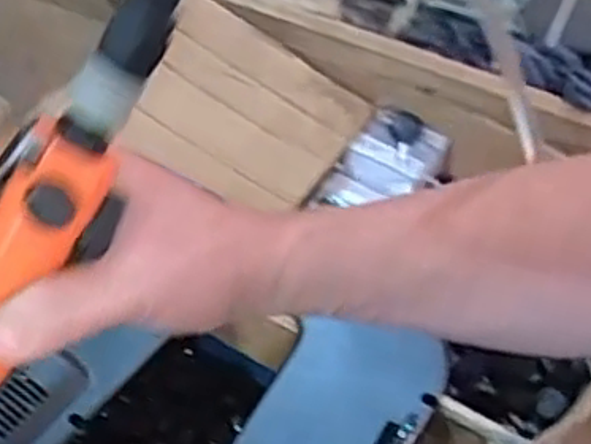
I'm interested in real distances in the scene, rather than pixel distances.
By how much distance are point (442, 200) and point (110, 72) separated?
18.2 cm

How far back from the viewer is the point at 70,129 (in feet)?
1.131

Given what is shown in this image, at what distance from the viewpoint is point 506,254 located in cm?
43.5

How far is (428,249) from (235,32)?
0.637 metres

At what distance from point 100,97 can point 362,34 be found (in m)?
0.702

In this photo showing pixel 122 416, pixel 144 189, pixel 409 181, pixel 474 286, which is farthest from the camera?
pixel 409 181

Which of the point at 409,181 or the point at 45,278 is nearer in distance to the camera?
the point at 45,278

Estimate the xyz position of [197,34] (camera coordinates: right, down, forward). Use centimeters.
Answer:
(-10.6, -20.2, 100.6)

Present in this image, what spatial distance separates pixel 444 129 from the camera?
1.005 metres

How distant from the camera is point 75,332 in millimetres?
360

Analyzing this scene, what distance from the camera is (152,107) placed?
0.938 metres

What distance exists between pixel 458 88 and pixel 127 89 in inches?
27.67

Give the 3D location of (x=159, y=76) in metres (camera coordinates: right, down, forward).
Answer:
(-0.140, -0.149, 0.956)

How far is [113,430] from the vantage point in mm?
775

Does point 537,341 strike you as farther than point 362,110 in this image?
No

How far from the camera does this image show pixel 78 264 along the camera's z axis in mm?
364

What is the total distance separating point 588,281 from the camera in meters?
0.439

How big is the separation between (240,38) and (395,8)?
0.183 m

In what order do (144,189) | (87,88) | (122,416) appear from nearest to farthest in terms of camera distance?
(87,88) → (144,189) → (122,416)

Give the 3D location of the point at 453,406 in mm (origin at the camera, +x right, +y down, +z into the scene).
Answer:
(116, 137, 700)

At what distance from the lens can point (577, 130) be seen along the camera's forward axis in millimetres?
970

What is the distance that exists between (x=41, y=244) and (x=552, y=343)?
0.257 m
